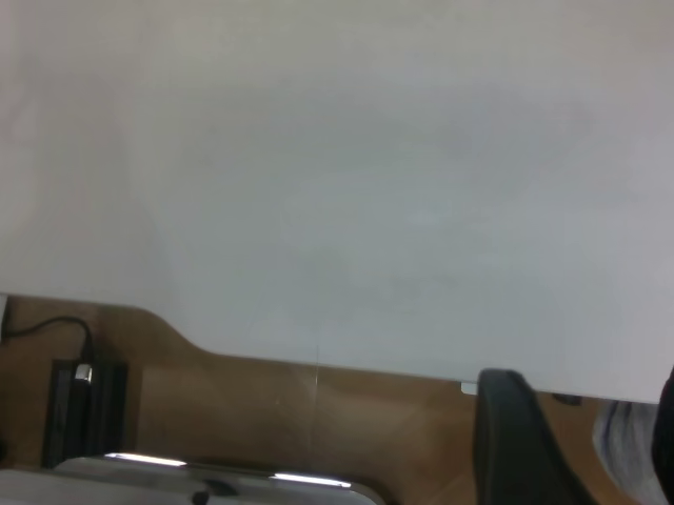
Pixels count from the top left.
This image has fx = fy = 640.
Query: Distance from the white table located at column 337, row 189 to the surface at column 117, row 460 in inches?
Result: About 33.5 inches
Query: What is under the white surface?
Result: A brown floor
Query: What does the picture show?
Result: A view down onto a bare white tabletop with a curved edge, above a brown floor, with dark gripper parts at the lower right and a black object with a cable at the lower left.
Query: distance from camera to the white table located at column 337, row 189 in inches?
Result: About 17.2 inches
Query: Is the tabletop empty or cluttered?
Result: Empty
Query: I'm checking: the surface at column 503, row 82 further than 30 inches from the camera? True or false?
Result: False
